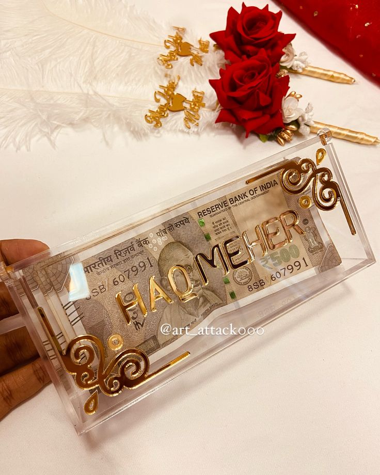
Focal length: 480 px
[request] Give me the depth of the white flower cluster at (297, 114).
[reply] 12.6 in.
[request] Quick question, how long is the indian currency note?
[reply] 5.7 in.
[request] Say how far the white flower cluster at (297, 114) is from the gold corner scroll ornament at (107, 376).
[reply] 8.0 in.
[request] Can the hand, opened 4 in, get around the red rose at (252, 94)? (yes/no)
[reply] Yes.
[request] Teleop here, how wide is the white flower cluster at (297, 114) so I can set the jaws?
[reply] 0.8 in.
